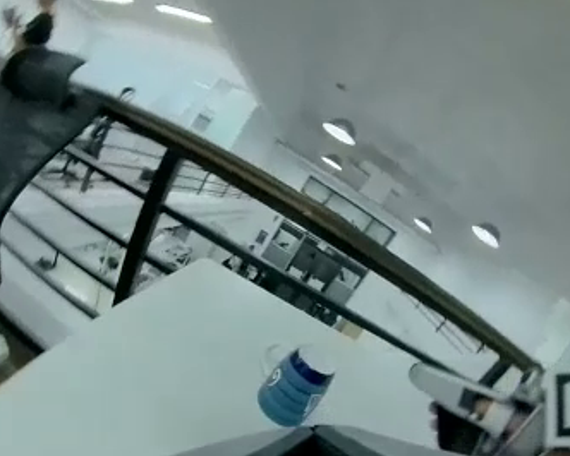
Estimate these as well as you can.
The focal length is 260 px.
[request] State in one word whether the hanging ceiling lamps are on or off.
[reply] On
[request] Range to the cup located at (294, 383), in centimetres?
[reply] 26.1
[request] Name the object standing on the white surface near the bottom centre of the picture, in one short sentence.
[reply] It is a blue mug with a white handle.
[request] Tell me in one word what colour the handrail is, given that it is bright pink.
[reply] Brown
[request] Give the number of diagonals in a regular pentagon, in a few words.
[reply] Five diagonals
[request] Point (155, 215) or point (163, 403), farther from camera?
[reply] point (155, 215)
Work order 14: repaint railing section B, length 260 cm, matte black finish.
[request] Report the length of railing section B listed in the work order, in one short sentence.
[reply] Railing section B is listed as 260 cm long.
